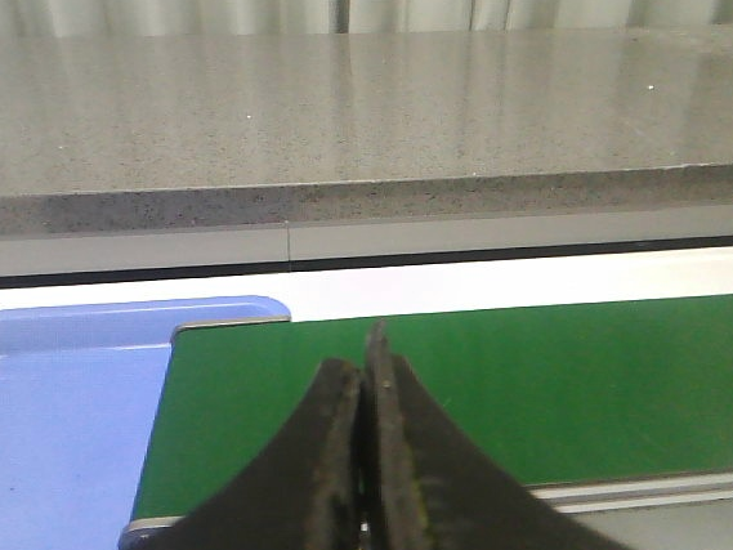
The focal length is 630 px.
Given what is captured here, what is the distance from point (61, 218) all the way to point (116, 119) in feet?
0.646

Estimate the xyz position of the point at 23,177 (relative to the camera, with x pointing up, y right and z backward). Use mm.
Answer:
(89, -310, -571)

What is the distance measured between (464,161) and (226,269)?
0.830 feet

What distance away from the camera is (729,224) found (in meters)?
0.642

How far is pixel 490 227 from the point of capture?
0.609 meters

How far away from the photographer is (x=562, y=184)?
23.18 inches

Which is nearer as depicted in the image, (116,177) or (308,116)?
(116,177)

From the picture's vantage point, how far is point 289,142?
65.1 centimetres

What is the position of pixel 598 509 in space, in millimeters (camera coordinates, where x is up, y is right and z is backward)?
(-121, 120, -336)

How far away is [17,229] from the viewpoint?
55.8cm

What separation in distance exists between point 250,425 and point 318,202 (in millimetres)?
265

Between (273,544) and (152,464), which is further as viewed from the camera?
(152,464)

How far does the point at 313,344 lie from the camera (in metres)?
0.416

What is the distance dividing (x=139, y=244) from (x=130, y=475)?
9.61 inches

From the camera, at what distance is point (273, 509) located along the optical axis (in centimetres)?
6.7

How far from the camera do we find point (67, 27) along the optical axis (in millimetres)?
1039

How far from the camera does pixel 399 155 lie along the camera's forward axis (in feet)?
2.038

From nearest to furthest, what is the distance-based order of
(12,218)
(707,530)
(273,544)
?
1. (273,544)
2. (707,530)
3. (12,218)

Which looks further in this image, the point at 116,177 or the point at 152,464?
the point at 116,177

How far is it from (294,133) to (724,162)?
0.422 meters

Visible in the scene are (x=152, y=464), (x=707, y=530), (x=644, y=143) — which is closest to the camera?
(x=152, y=464)

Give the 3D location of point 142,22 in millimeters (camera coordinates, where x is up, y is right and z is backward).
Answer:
(427, -379, -1059)

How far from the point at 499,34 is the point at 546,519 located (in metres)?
1.147
